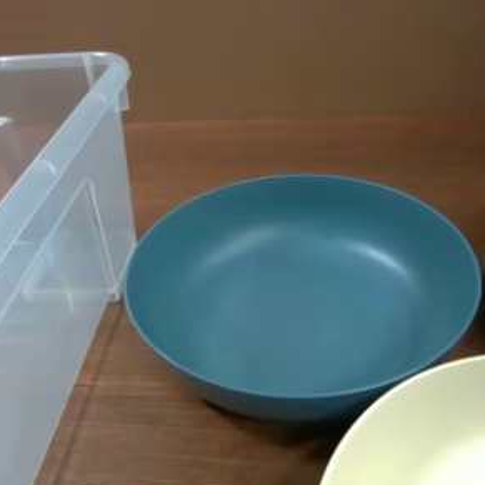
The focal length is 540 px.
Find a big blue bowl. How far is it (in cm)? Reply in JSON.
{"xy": [302, 290], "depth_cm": 36.1}
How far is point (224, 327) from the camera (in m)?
0.342
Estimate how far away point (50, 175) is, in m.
0.239
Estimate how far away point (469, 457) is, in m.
0.252
